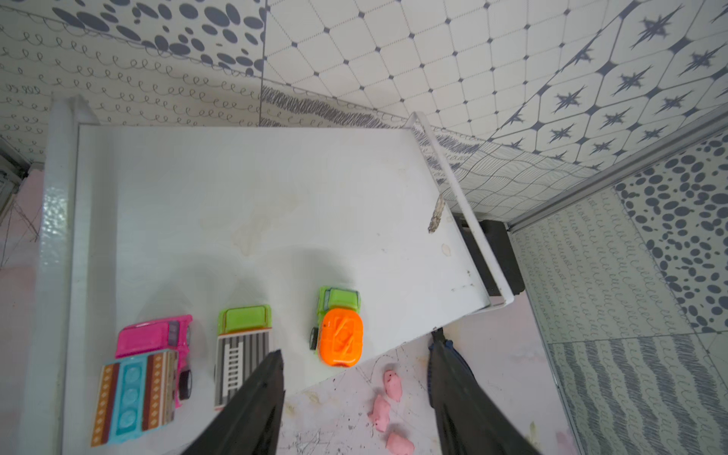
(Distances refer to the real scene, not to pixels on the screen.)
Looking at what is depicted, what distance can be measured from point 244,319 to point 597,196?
87.2cm

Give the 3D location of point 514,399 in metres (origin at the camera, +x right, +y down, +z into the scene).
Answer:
(0.357, 0.382, 0.585)

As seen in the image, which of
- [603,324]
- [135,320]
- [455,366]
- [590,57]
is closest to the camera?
[455,366]

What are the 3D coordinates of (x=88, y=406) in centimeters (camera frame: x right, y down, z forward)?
(-13.0, 8.4, 12.3)

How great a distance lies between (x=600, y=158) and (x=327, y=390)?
0.757m

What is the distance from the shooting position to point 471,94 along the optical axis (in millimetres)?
406

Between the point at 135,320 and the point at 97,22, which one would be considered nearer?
the point at 135,320

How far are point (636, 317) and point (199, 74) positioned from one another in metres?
0.958

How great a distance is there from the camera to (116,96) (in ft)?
1.177

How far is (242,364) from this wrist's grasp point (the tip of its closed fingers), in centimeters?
6.3

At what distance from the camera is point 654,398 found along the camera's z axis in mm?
542

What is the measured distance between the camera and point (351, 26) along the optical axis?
30.7cm

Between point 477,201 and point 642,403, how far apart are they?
537 millimetres

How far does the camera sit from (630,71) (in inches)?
15.60

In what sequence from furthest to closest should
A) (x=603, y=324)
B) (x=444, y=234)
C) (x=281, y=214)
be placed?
(x=603, y=324) → (x=444, y=234) → (x=281, y=214)

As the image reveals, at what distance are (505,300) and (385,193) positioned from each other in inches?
5.39

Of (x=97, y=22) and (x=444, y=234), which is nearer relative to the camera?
(x=444, y=234)

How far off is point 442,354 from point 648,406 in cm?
82.0

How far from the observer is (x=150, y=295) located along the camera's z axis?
0.150 m

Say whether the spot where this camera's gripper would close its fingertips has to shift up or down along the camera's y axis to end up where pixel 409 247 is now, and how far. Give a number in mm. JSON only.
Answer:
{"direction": "up", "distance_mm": 29}

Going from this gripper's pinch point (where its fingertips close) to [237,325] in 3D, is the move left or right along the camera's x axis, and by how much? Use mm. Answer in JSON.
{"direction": "left", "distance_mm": 64}

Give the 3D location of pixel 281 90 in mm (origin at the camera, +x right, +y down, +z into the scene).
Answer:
(-112, -178, 371)

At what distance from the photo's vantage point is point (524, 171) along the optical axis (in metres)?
0.608

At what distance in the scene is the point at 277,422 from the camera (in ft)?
0.299

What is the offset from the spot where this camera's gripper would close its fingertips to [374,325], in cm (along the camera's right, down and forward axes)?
(1.2, 2.3, 9.6)

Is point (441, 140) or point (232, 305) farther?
point (441, 140)

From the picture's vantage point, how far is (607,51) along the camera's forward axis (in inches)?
14.27
